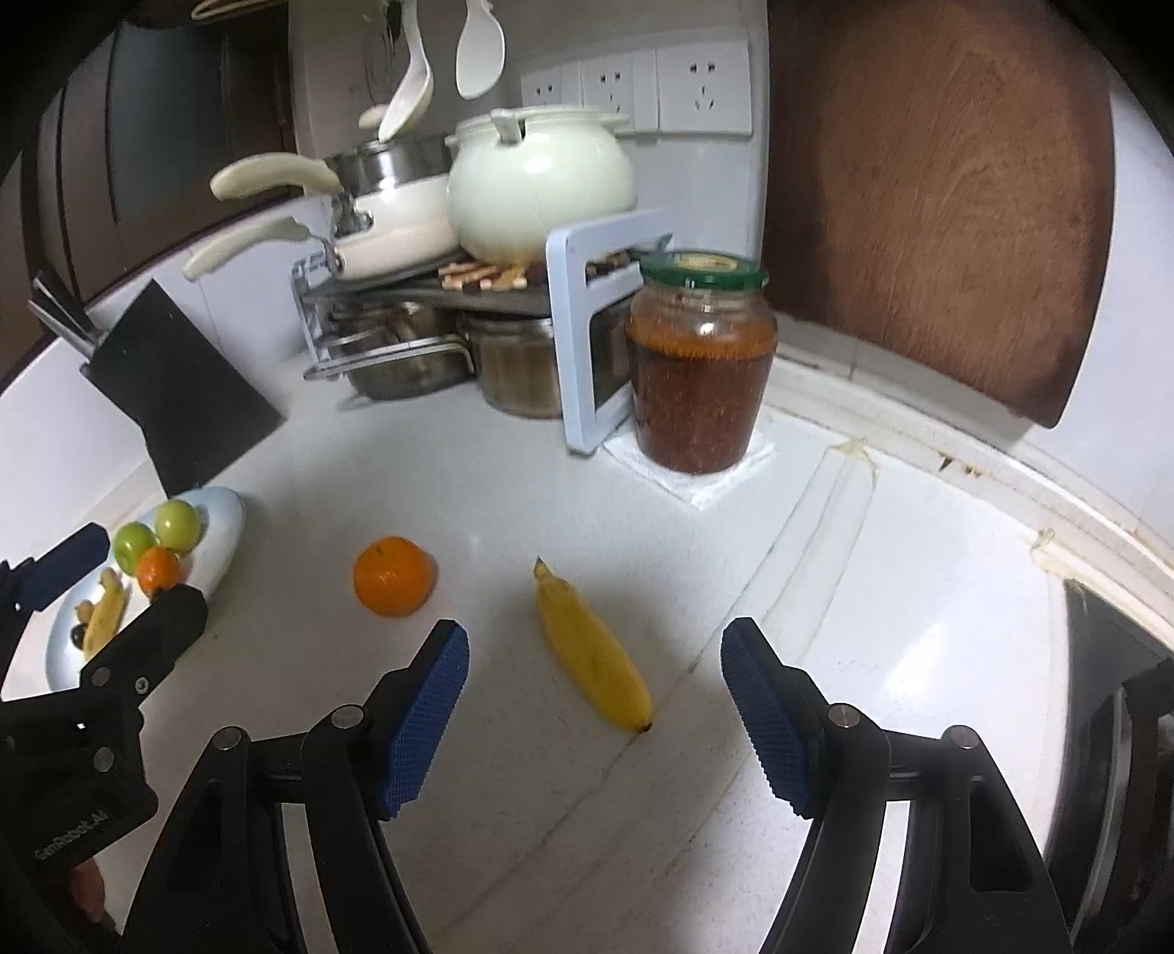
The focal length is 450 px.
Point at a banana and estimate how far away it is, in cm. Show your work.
Position in the image: (585, 647)
Edge pixels: (563, 665), (610, 631)
Span in the image = √((610 − 563)² + (665 − 631)²) = 58 px
Physical span ≈ 2.7 cm
Depth = focal length × physical span / span in the image = 450 × 2.7 / 58 = 20.9 cm
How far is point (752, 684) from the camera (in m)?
0.09
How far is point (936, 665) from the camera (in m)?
0.19
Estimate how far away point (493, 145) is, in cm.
24.3
